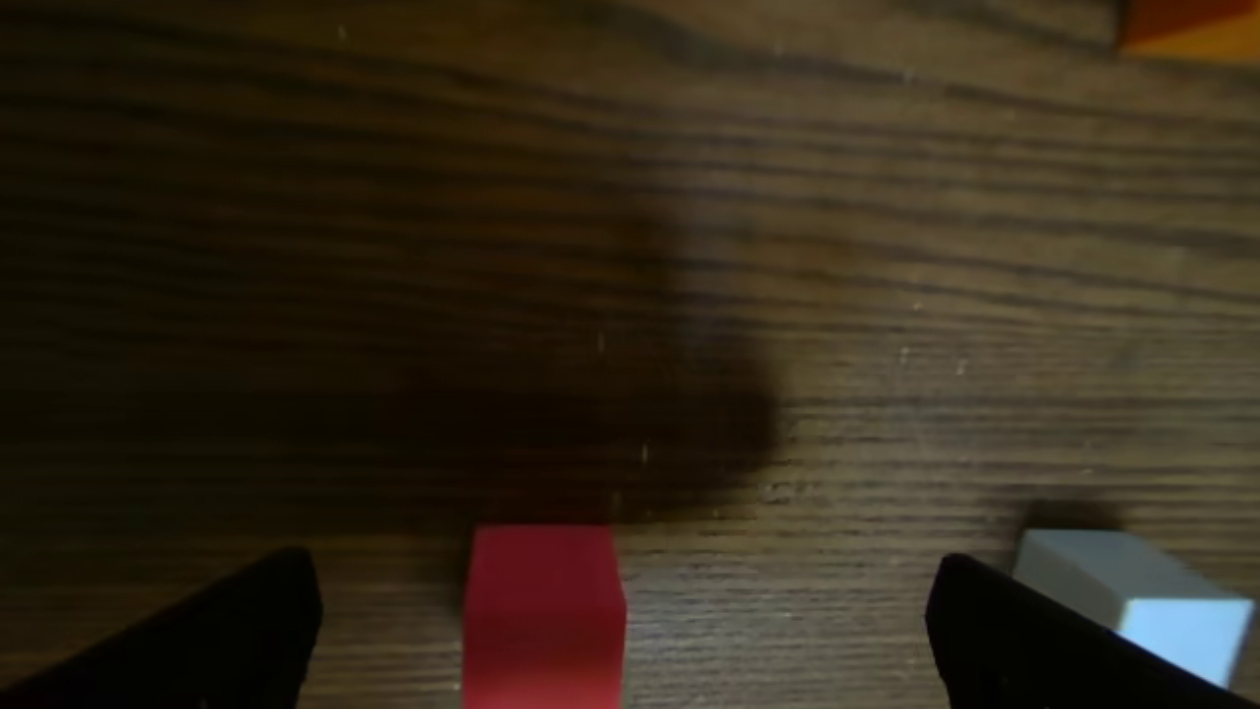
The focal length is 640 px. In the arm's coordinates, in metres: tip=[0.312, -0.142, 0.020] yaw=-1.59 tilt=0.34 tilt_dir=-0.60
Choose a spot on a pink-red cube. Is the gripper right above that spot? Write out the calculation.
Pink-red cube: at (546, 611)
Where the gripper would land: (602, 525)
Error right in the picture ≈ -0.011 m
Error up in the picture ≈ -0.004 m
Picture right, in the arm's axes = (cos(yaw), sin(yaw)) = (cos(-1.59), sin(-1.59)) = (-0.019, -1.000)
Picture up, in the arm's axes = (-sin(yaw), cos(yaw)) = (1.000, -0.019)
Move = error right × picture right + error up × picture up = -0.011 × (-0.019, -1.000) + (-0.004) × (1.000, -0.019) = (-0.004, 0.011) m
New position = tip + move = (0.312, -0.142) + (-0.004, 0.011) = (0.308, -0.131) m
Length of the move = √((-0.004)² + 0.011²) = 0.012 m
Lined up (within 0.02 m)? 0.012 < 0.02, so yes
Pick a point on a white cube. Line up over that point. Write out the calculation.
White cube: at (1140, 603)
Where the gripper would land: (602, 525)
Error right in the picture ≈ 0.098 m
Error up in the picture ≈ -0.013 m
Picture right, in the arm's axes = (cos(yaw), sin(yaw)) = (cos(-1.59), sin(-1.59)) = (-0.019, -1.000)
Picture up, in the arm's axes = (-sin(yaw), cos(yaw)) = (1.000, -0.019)
Move = error right × picture right + error up × picture up = 0.098 × (-0.019, -1.000) + (-0.013) × (1.000, -0.019) = (-0.015, -0.098) m
New position = tip + move = (0.312, -0.142) + (-0.015, -0.098) = (0.297, -0.240) m
Length of the move = √((-0.015)² + (-0.098)²) = 0.099 m
Lined up to begin with (within 0.02 m)? 0.099 ≥ 0.02, so no
